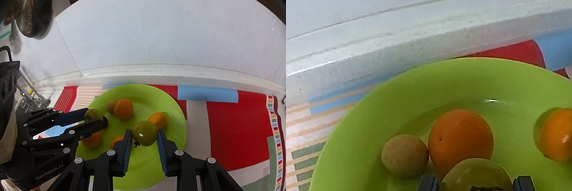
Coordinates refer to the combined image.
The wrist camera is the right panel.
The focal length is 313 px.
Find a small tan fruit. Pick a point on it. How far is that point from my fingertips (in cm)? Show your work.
Where the fingertips would meet: pixel (475, 186), depth ≈ 13.1 cm
Small tan fruit: pixel (406, 155), depth ≈ 17.5 cm
Ahead = object depth − fingertip depth = 17.5 − 13.1 = 4.4 cm
Right of the fingertips ≈ -4.0 cm
Down from the fingertips ≈ -0.6 cm
Distance = √(ahead² + right² + down²) = √(4.4² + (-4.0)² + (-0.6)²) = 6.0 cm
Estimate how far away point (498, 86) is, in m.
0.229
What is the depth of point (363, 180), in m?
0.174
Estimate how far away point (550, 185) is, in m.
0.193
